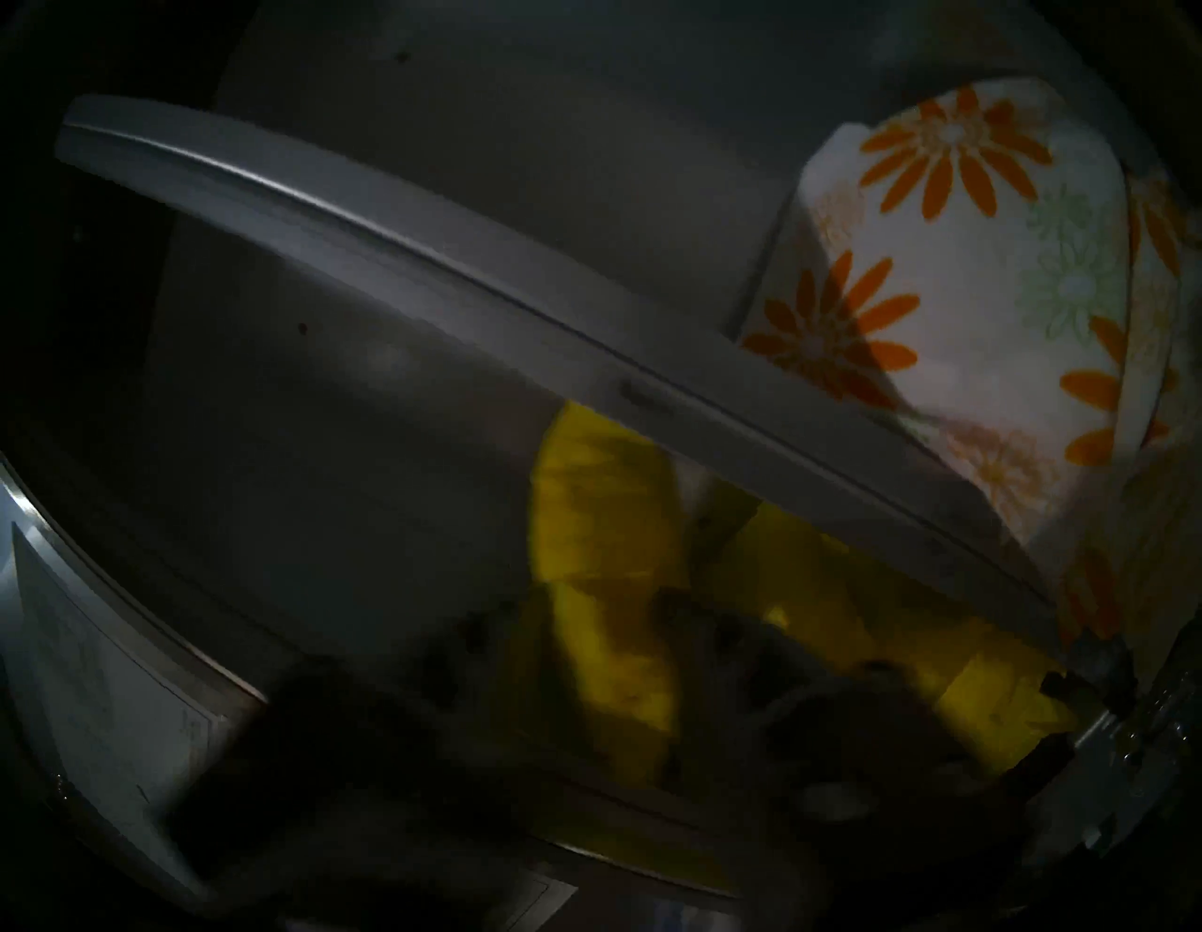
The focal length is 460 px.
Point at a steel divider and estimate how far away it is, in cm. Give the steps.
Pixel: (454, 274)
Opposite edges: (554, 394), (610, 281)
Size in the image = sqrt((610 - 554)**2 + (394 - 281)**2) = 126 px
True size ~ 2.5 cm
Depth = focal length * true size / size in the image = 460 * 2.5 / 126 = 9.1 cm
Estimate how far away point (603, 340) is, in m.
0.09
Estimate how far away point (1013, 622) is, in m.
0.10
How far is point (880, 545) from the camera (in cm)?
9.6
